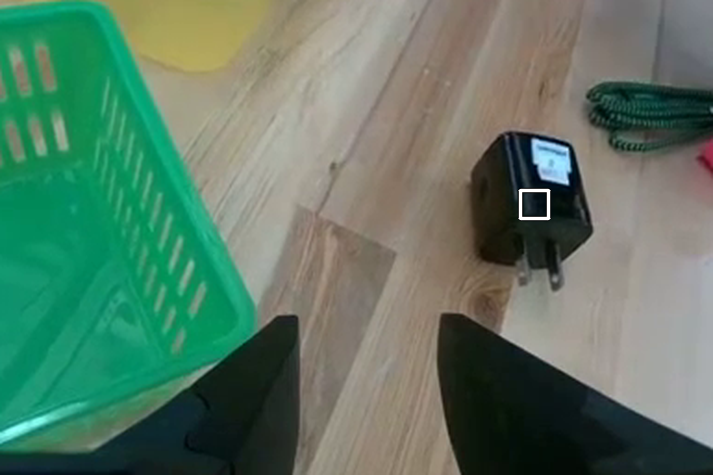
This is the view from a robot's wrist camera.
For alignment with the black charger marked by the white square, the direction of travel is right.
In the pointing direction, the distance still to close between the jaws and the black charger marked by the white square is 0.10 m.
